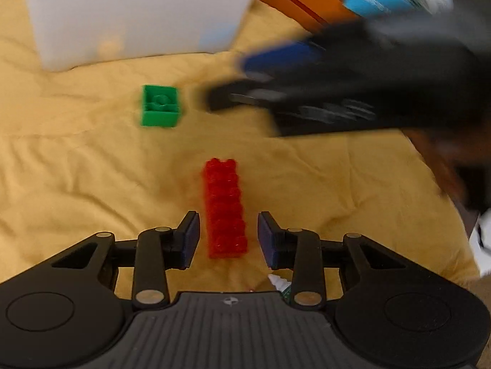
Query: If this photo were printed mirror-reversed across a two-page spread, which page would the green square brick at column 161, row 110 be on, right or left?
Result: Right
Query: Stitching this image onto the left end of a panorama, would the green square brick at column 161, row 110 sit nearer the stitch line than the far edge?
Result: No
